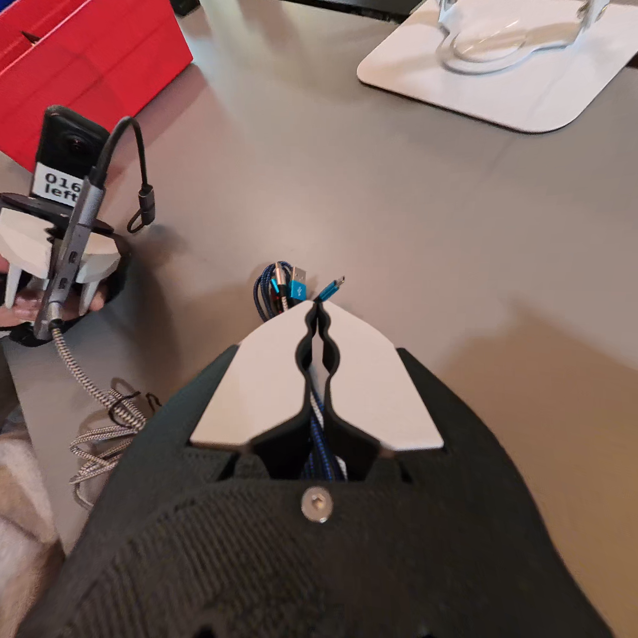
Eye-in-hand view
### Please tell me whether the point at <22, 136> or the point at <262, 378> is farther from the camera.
The point at <22, 136>.

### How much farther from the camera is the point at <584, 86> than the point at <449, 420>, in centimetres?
15.2 centimeters.

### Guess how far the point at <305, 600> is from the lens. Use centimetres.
4.0 centimeters.

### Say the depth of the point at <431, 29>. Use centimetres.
29.9 centimeters.

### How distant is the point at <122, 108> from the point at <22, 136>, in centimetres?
12.5 centimeters.

